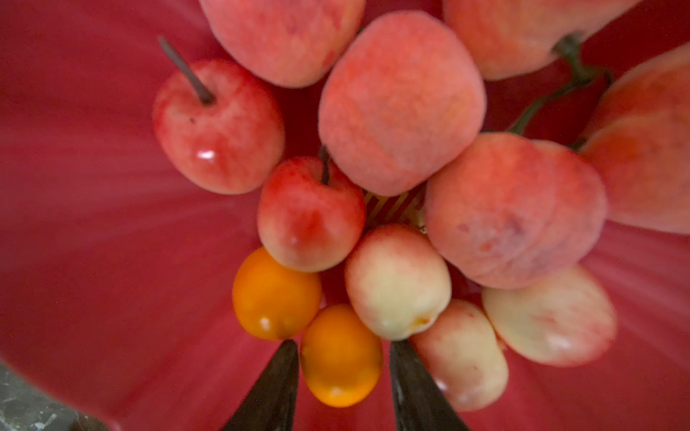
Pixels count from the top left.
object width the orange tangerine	2.6 cm
